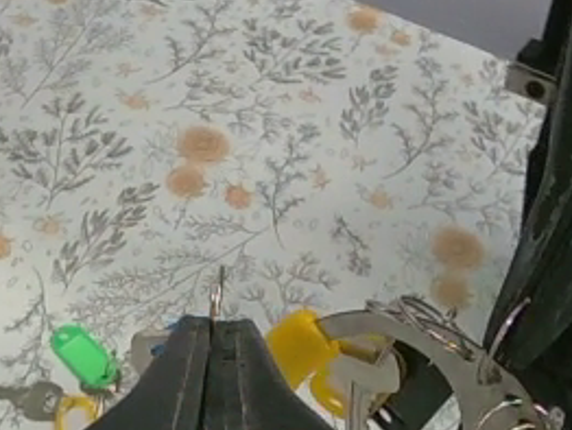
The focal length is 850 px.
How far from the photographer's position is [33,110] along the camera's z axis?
636 mm

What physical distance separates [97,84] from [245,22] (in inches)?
6.09

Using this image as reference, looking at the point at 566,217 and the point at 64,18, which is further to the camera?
the point at 64,18

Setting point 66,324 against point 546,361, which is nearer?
point 66,324

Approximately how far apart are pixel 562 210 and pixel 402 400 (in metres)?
0.06

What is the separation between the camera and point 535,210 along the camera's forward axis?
0.20m

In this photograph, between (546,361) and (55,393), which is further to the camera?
(546,361)

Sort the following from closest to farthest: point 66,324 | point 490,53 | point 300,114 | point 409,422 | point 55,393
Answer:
point 409,422, point 55,393, point 66,324, point 300,114, point 490,53

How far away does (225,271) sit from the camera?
0.57 metres

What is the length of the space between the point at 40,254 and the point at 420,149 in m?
0.31

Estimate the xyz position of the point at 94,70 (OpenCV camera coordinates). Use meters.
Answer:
(-0.154, -0.116, 0.677)

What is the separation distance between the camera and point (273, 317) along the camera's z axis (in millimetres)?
557

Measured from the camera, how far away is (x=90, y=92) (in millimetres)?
660

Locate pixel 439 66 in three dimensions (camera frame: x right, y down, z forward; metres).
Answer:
(0.134, -0.130, 0.758)

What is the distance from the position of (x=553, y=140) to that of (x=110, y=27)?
57.3 centimetres

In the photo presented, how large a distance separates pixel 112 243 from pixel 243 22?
27.0 centimetres

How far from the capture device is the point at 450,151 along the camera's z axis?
2.267 feet

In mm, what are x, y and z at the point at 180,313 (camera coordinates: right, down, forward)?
(-69, 64, 546)

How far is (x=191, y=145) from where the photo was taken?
0.64 metres

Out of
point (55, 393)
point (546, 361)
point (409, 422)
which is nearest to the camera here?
point (409, 422)

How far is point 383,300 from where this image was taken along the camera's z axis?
58.3 centimetres

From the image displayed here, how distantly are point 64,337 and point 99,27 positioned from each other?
0.31m

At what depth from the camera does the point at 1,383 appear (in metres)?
0.49
